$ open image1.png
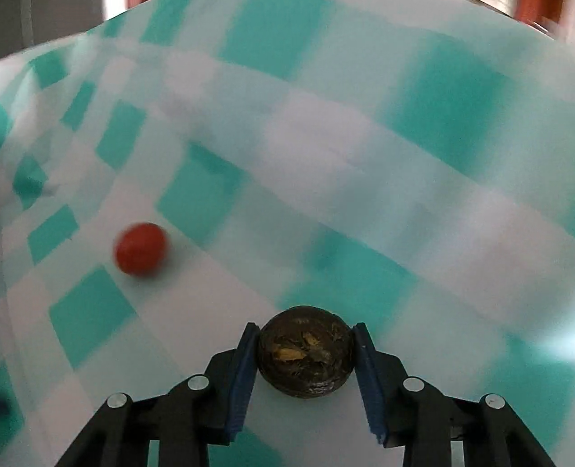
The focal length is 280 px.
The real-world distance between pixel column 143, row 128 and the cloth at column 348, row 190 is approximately 0.16 m.
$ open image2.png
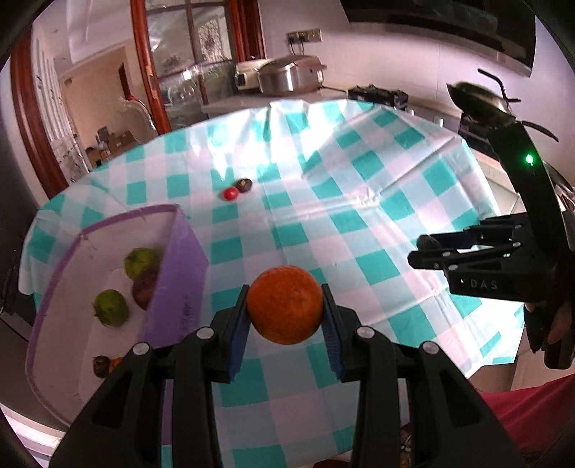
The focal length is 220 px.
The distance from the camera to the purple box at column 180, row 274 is 0.25 m.
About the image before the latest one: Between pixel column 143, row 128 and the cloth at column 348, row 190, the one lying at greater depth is pixel column 143, row 128.
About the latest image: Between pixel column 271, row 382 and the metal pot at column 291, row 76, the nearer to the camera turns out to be pixel column 271, row 382.
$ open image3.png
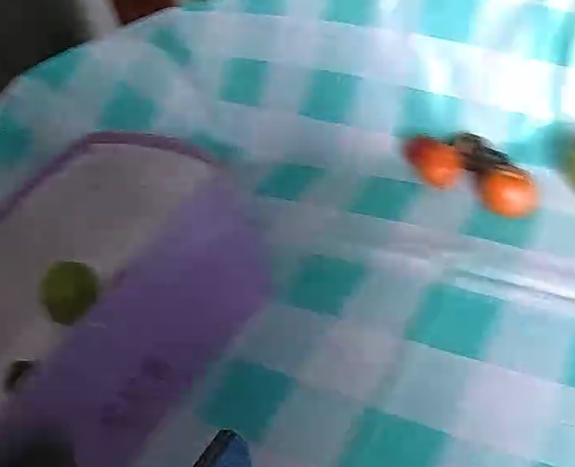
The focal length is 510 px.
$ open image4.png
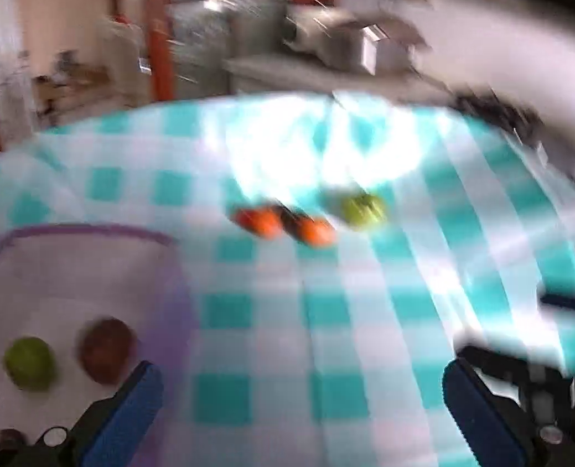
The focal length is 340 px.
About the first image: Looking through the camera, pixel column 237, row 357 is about 0.09 m away.
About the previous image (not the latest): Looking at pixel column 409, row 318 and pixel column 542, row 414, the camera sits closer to pixel column 542, row 414.
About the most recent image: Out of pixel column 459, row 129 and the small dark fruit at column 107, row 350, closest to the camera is the small dark fruit at column 107, row 350.
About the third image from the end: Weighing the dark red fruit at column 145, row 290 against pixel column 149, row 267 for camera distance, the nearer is the dark red fruit at column 145, row 290.
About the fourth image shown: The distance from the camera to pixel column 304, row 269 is 0.46 m.
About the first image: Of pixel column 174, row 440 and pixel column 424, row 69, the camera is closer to pixel column 174, row 440.
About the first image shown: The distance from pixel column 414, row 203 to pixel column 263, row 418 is 0.12 m.
